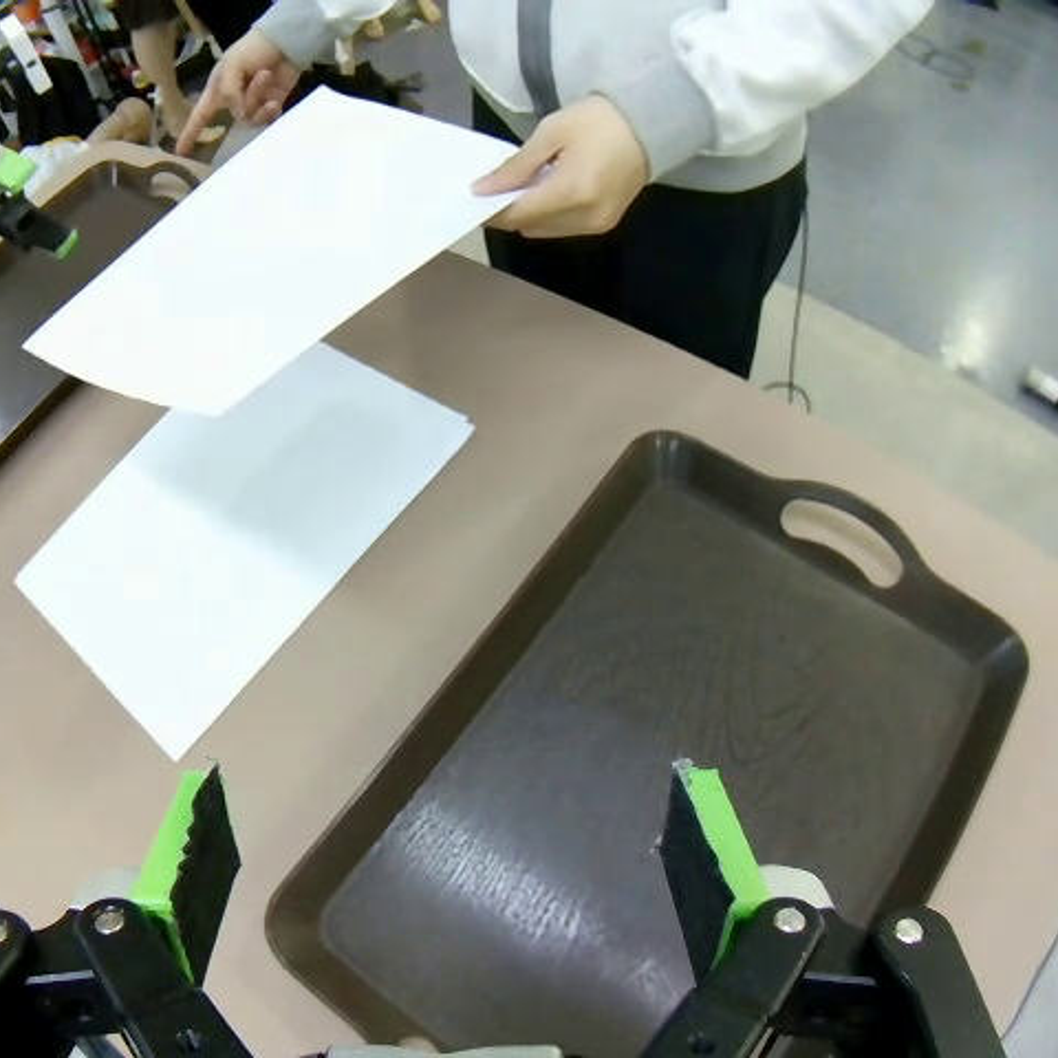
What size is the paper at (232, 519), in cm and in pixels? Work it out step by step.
Real size: about 29.5 cm
Edges: (94, 672), (370, 368)
Size in the image = sqrt((370 - 94)^2 + (672 - 368)^2) = 411 px
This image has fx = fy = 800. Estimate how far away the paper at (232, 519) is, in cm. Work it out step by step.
Distance = focal length * real size / size in the image = 800 * 29.5 / 411 = 57.4 cm
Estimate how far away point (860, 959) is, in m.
0.08
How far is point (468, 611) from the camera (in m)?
0.48
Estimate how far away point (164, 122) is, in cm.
220.1
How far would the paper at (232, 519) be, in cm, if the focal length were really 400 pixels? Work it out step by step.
Distance = focal length * real size / size in the image = 400 * 29.5 / 411 = 28.7 cm
